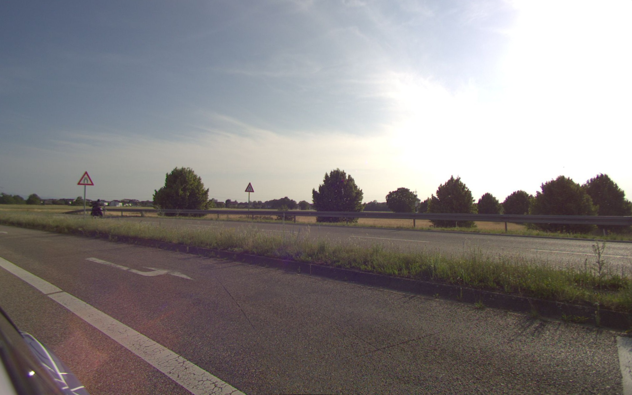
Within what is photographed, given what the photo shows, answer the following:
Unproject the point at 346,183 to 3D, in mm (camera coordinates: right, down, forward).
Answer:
(3289, -1169, 30730)

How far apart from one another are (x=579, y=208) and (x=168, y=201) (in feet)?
143

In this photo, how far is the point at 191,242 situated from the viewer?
1017 centimetres

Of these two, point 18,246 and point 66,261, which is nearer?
point 66,261

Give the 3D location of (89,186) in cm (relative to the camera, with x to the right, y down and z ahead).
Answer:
(-1182, -50, 1747)

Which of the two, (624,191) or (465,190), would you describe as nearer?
(465,190)

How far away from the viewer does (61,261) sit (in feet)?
27.7

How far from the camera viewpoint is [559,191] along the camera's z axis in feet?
116

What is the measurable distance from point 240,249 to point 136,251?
385 cm

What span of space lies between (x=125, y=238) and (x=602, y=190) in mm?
58219

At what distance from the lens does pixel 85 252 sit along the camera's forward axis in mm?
10137

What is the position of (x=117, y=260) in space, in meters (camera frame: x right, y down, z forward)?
(-5.00, 1.61, 8.48)

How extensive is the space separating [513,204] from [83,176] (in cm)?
8325

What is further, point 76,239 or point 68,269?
point 76,239

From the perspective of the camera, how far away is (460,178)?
32.4 meters

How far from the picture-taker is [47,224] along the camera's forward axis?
18526mm

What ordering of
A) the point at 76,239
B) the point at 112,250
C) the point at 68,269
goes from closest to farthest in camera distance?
the point at 68,269 < the point at 112,250 < the point at 76,239

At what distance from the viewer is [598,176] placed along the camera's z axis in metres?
47.4

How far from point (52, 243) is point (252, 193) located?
13974 mm

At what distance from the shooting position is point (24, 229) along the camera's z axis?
63.9ft

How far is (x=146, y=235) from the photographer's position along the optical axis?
1205 cm

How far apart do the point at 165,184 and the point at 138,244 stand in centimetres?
2767

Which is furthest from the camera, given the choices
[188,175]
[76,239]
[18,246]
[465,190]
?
[188,175]
